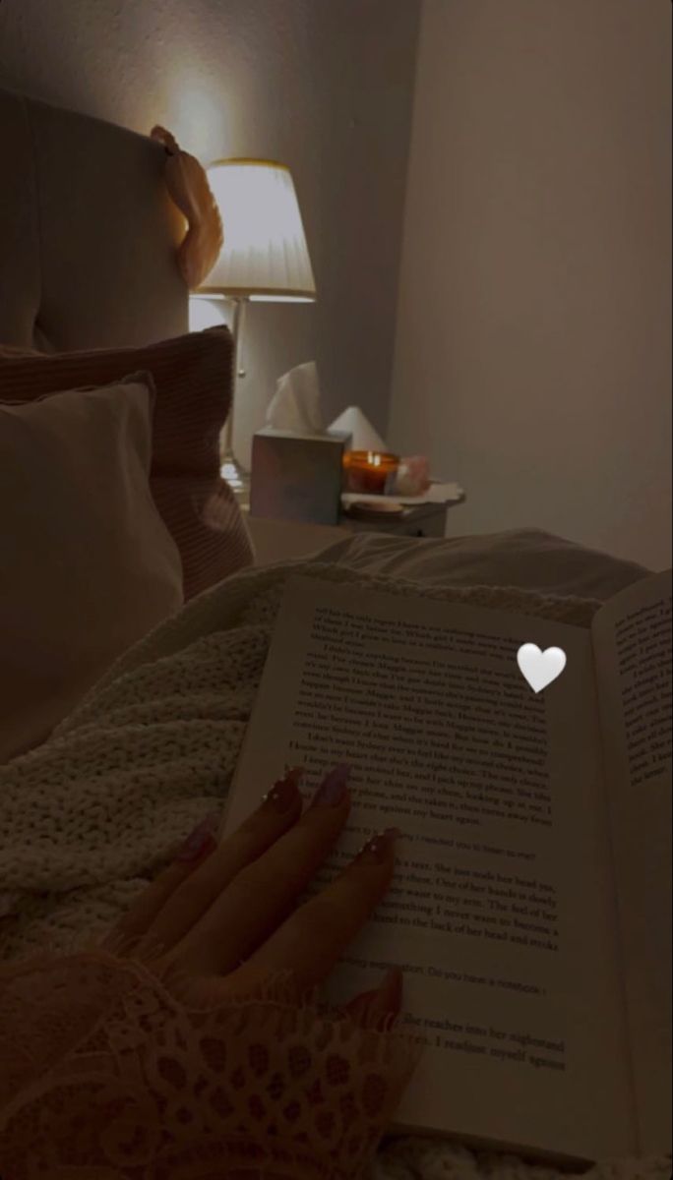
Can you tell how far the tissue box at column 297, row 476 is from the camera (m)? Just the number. 1.671
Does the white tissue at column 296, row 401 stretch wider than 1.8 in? yes
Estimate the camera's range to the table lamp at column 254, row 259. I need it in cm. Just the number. 172.8
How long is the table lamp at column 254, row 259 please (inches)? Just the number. 17.0
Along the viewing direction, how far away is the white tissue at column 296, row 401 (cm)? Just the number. 186.8
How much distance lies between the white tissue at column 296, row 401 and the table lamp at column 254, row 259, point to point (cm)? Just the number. 22.1
